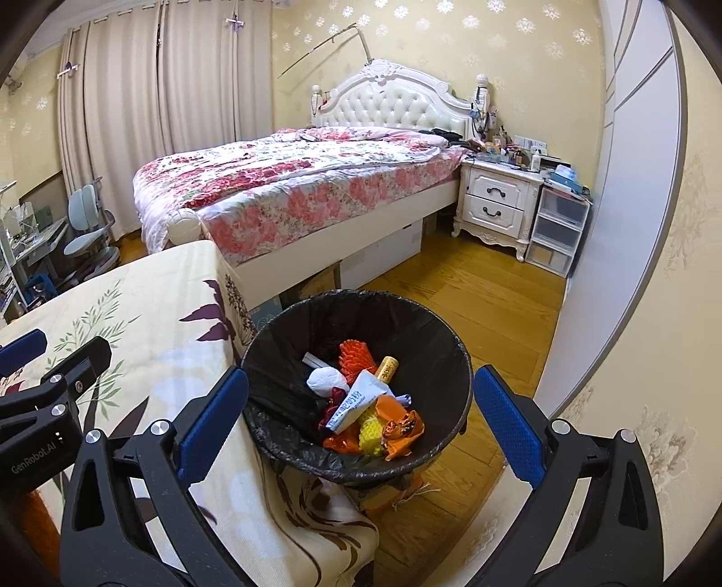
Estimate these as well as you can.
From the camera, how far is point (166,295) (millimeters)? Around 304 mm.
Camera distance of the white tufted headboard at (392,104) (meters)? Around 2.000 m.
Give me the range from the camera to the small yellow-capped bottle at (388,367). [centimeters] Around 38.1 cm.
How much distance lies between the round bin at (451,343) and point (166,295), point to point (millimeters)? Around 379 mm.
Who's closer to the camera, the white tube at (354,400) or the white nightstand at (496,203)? The white tube.
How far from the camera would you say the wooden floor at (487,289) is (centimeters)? Around 137.7 cm.
